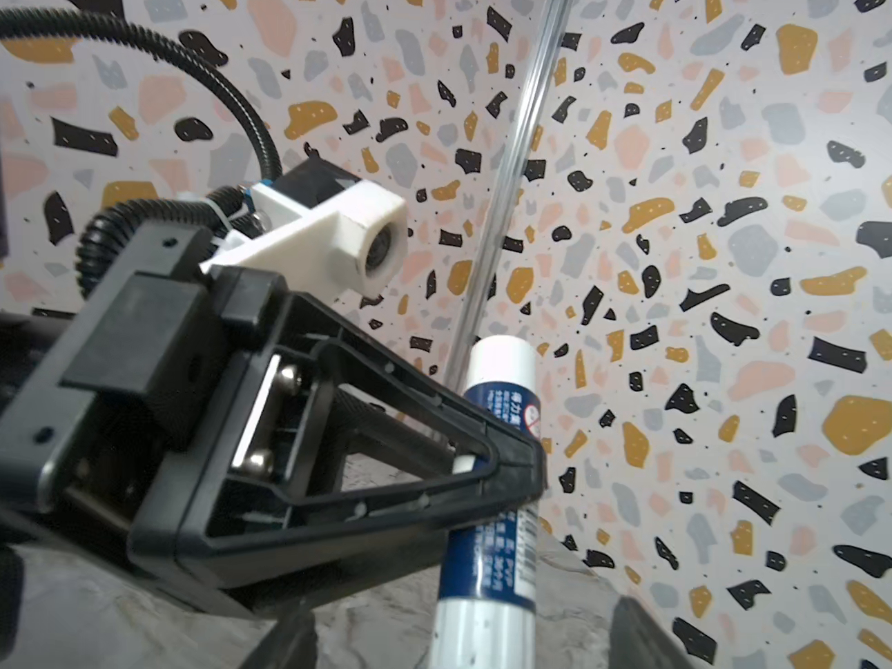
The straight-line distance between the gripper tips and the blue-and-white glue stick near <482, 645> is 1.4cm.
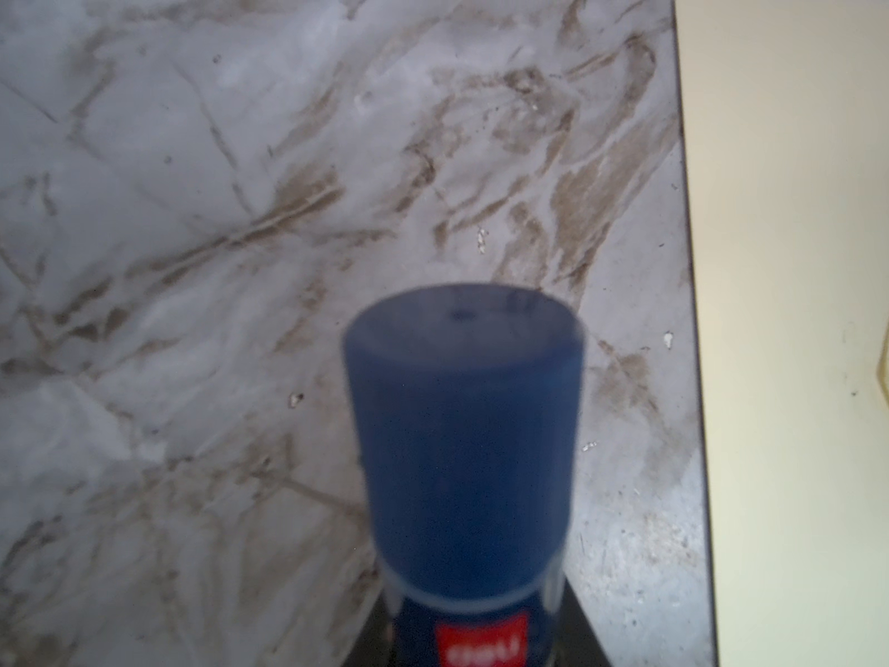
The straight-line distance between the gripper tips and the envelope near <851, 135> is 16.0cm.
